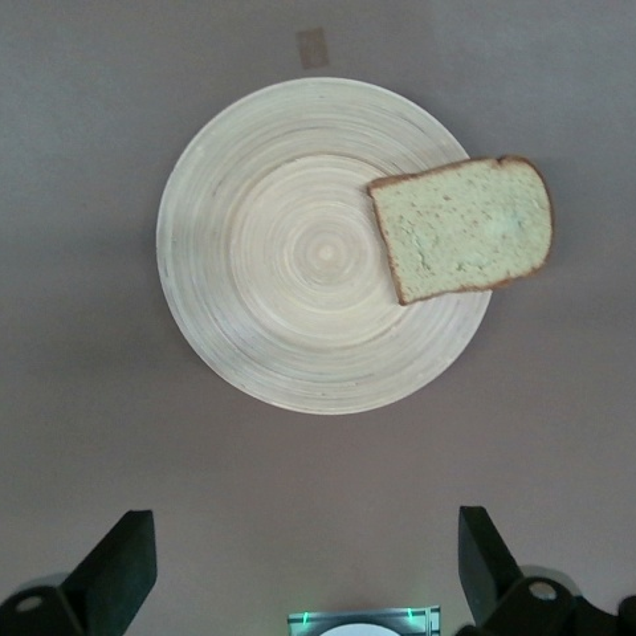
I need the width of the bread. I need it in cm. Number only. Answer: 13.8
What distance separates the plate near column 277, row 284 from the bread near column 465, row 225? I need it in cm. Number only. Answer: 18.3
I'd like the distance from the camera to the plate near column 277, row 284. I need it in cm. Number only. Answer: 49.3
